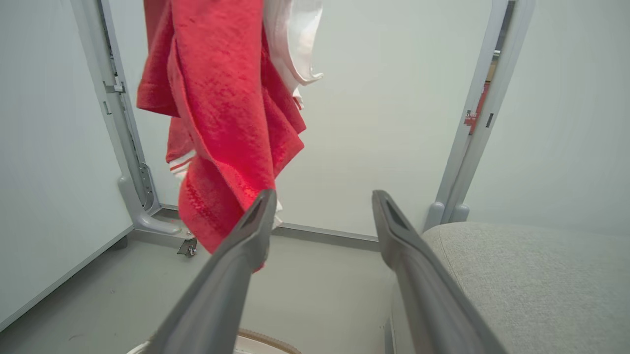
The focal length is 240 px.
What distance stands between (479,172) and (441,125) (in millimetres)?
181

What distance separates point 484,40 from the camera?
20.91 inches

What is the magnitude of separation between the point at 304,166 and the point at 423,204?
389mm

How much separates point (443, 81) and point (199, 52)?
63.4 cm

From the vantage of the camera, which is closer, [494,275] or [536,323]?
[536,323]

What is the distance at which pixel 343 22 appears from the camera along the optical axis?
1.849 feet

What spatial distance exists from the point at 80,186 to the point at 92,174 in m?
0.04

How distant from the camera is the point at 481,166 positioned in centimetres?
66.1

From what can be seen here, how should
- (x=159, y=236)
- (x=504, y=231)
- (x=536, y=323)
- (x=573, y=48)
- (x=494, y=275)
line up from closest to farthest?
(x=536, y=323)
(x=494, y=275)
(x=504, y=231)
(x=573, y=48)
(x=159, y=236)

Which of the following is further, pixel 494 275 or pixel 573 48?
pixel 573 48

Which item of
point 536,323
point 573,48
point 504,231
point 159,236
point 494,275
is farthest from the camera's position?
point 159,236

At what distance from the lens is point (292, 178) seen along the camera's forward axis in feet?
2.59

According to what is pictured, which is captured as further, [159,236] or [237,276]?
[159,236]

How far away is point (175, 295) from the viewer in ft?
2.25

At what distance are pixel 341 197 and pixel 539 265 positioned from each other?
527mm

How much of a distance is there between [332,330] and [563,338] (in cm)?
48.8

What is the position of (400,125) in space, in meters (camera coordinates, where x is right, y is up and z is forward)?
(0.228, 0.190, 0.653)

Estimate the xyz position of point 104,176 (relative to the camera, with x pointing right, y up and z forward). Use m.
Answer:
(-0.632, 0.055, 0.693)

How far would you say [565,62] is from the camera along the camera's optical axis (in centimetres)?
51.3

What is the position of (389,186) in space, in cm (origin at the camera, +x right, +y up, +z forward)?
(22.2, 2.7, 73.5)

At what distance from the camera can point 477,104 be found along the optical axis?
598mm

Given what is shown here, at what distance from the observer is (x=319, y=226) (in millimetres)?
860

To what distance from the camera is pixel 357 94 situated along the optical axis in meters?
0.64
